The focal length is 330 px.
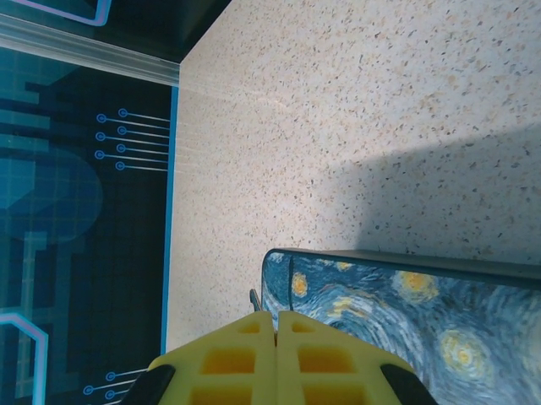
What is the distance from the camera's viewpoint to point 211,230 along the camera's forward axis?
476mm

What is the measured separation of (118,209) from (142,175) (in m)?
0.085

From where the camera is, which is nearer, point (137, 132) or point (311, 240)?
point (311, 240)

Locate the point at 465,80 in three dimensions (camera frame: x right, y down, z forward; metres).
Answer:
(0.107, -0.069, 0.180)

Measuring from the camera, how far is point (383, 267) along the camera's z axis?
0.424ft

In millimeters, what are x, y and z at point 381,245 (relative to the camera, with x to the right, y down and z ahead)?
(74, 27, 222)

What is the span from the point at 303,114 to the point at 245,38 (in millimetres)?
178

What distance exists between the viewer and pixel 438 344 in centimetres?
10.9

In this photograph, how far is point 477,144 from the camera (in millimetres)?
173

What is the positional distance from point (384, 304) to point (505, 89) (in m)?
0.126

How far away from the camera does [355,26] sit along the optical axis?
25.3cm

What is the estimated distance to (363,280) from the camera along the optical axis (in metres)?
0.137

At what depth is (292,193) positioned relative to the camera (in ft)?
1.023

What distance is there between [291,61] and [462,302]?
28.6 centimetres

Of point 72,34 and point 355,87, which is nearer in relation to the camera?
point 355,87

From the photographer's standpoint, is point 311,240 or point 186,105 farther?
point 186,105

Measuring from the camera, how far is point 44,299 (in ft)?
1.985

